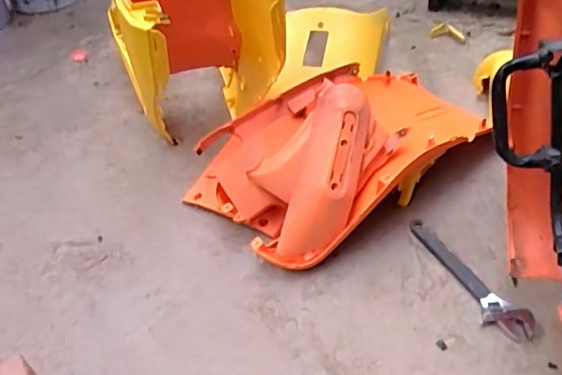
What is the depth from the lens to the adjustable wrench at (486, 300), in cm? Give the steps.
Edges: (409, 228), (535, 332)
Physical size across the view ≈ 28.1 cm
Apparent size = √((535 - 409)² + (332 - 228)²) = 163 px
Focal length ≈ 530 px
Depth = focal length × physical size / apparent size = 530 × 28.1 / 163 = 91.4 cm
